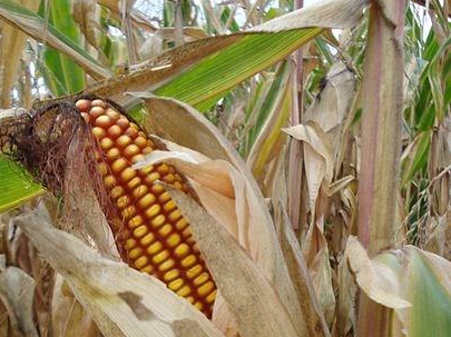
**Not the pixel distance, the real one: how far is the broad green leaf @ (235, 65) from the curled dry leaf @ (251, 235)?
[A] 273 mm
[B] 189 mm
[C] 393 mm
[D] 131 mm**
D

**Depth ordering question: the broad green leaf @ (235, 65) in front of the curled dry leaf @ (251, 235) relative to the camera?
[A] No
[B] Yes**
A

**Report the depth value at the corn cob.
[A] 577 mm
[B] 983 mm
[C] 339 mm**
A

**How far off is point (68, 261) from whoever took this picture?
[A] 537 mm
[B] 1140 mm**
A

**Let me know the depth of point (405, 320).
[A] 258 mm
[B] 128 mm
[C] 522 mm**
C

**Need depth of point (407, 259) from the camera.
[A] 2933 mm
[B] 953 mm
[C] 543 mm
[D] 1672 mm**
C

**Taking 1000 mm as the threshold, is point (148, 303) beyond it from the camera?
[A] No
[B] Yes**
A

